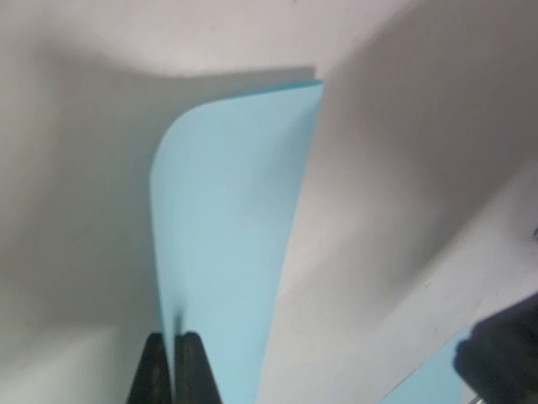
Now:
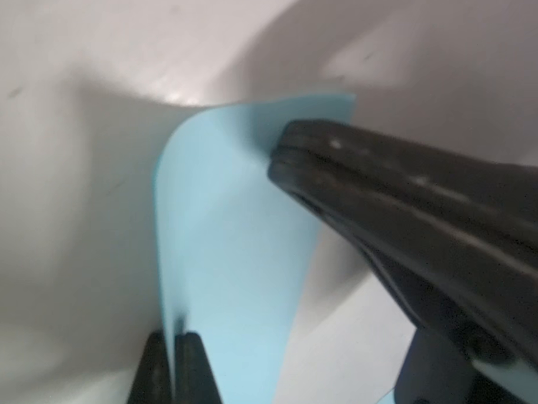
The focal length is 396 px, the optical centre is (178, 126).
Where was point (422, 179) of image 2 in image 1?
moved
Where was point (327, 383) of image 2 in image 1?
[326, 381]
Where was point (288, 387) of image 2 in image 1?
[284, 387]
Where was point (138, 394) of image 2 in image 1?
on the gripper
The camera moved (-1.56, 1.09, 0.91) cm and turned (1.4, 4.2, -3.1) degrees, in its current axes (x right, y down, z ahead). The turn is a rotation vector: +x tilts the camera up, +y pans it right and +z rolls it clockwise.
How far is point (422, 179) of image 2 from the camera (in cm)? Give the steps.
Same point in image 1: it moved, so can't triangulate
Depth by eye ≈ 6.8 cm
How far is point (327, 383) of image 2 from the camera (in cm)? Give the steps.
Same point in image 1: (326, 381)
Lens distortion: small, but non-square pixels can throw off triangulation
Depth by eye ≈ 15.7 cm
